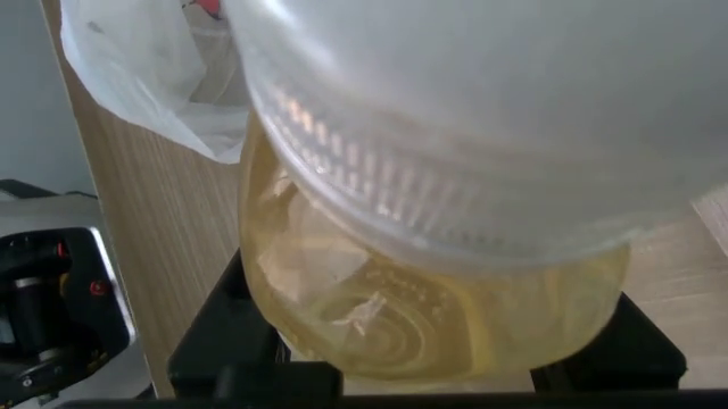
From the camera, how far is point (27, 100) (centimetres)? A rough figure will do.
95

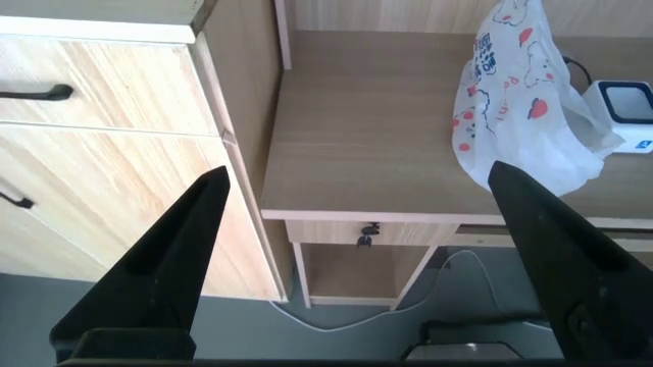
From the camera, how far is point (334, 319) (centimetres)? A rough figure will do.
106

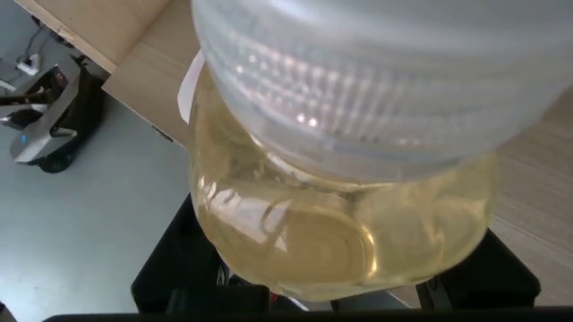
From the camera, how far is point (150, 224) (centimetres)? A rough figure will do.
132

